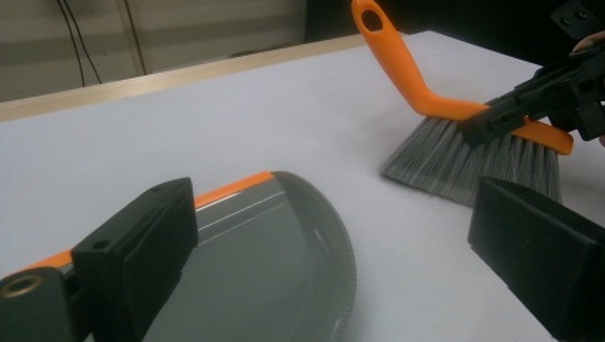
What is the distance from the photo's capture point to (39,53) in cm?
107.1

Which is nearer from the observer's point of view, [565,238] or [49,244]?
[565,238]

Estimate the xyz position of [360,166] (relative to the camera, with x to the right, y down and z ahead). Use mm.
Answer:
(52, -5, 280)

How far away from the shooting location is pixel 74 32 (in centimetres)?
110.7

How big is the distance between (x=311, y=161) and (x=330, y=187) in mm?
36

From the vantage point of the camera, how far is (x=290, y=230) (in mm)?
216

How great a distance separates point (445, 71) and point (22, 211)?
1.729ft

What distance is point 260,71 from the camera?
1.398 feet

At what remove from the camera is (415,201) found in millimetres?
249

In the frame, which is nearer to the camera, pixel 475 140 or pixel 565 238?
pixel 565 238

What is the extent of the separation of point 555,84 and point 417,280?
16.2 cm

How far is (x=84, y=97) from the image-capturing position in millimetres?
380

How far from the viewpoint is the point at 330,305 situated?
0.583 feet

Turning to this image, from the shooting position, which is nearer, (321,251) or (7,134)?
(321,251)

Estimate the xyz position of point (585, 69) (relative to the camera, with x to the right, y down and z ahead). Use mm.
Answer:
(182, -66, 198)

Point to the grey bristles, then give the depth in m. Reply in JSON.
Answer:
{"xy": [473, 160], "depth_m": 0.248}

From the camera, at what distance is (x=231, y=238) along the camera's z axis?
8.13 inches

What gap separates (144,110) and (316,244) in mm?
245
